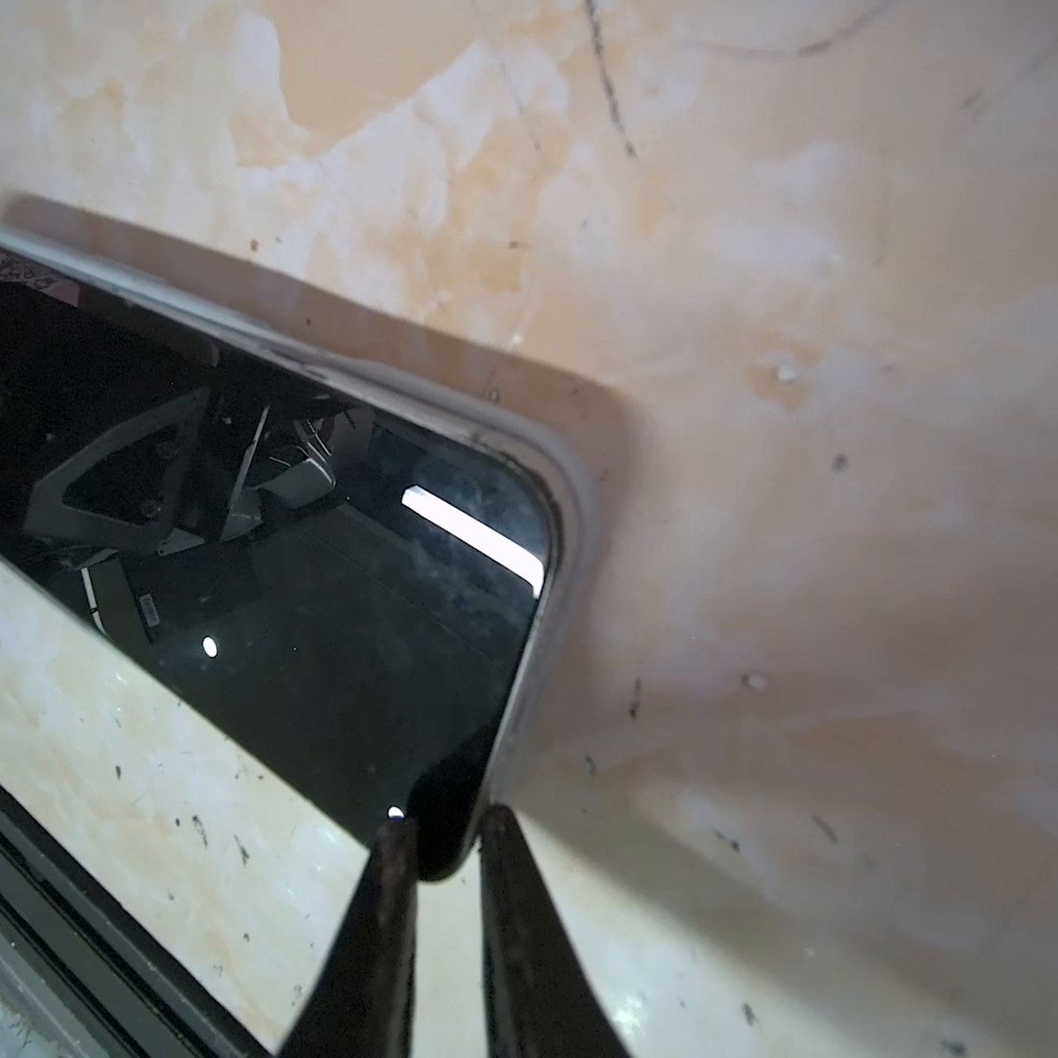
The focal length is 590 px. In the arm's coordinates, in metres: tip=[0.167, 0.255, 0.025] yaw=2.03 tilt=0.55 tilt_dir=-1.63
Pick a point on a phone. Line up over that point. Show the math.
Phone: at (320, 534)
Going straight down, the gripper lands at: (450, 823)
Offset right in the image ~ -0.023 m
Offset up in the image ~ 0.044 m
Image right, in the arm's axes = (cos(yaw), sin(yaw)) = (cos(2.03), sin(2.03)) = (-0.443, 0.896)
Image up, in the arm's axes = (-sin(yaw), cos(yaw)) = (-0.896, -0.443)
Move = offset right * image right + offset up * image up = -0.023 * (-0.443, 0.896) + 0.044 * (-0.896, -0.443) = (-0.029, -0.040) m
New position = tip + move = (0.167, 0.255) + (-0.029, -0.040) = (0.138, 0.215) m
Distance to move = sqrt((-0.029)**2 + (-0.040)**2) = 0.049 m
Already lined up (within 0.02 m)? 0.049 >= 0.02, so no
